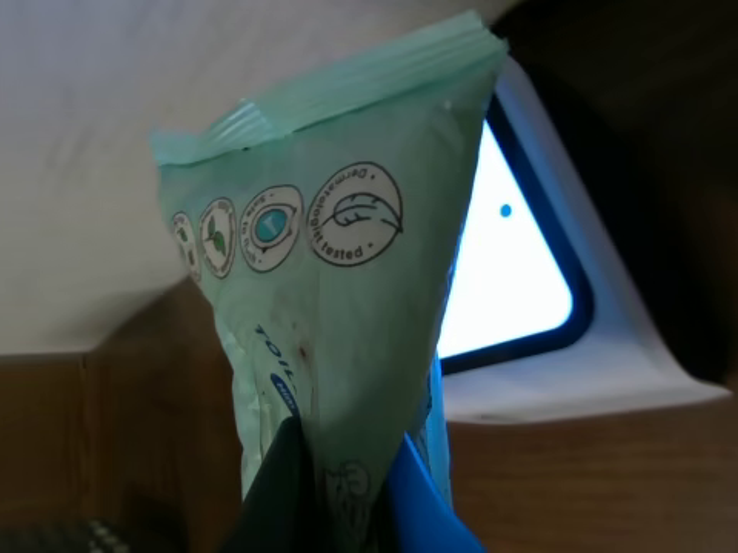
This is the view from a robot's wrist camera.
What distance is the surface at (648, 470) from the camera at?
0.179 m
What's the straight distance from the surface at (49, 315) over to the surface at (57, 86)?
0.413 m
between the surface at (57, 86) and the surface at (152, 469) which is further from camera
The surface at (152, 469)
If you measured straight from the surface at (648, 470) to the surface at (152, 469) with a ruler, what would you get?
0.504 m
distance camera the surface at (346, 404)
0.079 m
